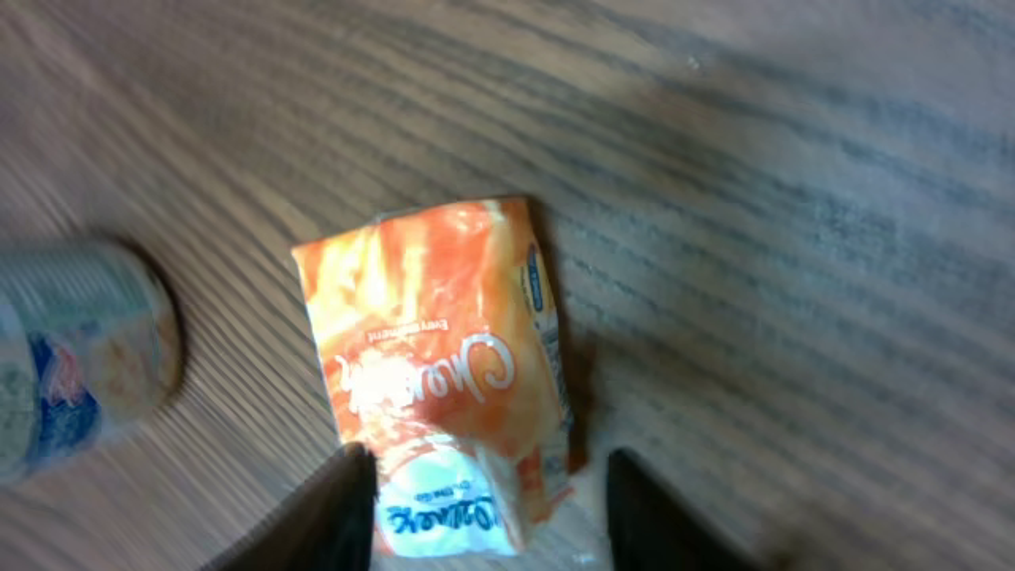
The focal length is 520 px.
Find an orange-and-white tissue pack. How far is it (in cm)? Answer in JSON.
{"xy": [432, 308], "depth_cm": 10.1}
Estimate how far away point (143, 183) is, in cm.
16.6
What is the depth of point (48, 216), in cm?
18.3
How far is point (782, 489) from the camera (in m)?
0.113
